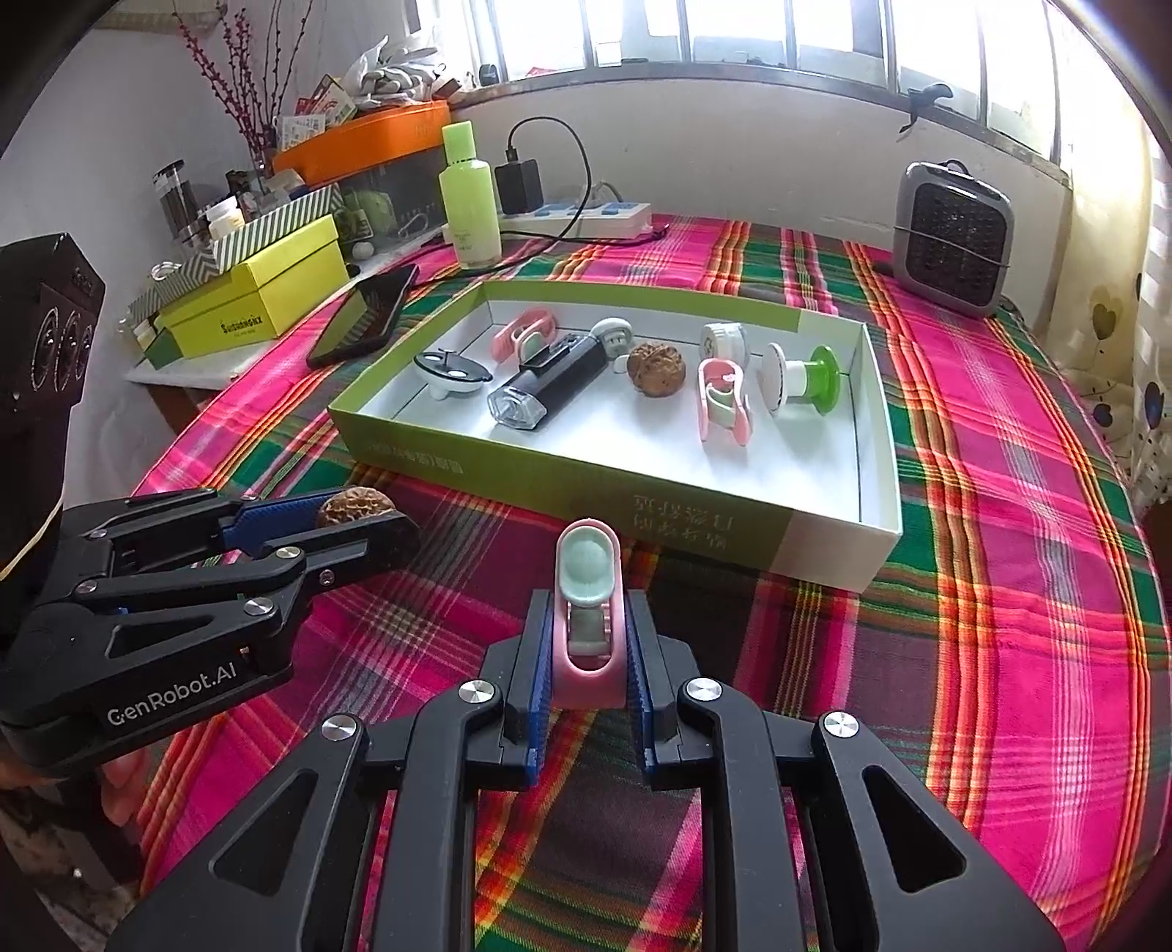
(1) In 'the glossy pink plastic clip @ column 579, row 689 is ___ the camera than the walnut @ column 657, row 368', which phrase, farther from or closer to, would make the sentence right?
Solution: closer to
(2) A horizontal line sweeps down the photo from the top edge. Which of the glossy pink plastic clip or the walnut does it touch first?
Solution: the walnut
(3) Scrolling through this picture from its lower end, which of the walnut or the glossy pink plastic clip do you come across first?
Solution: the glossy pink plastic clip
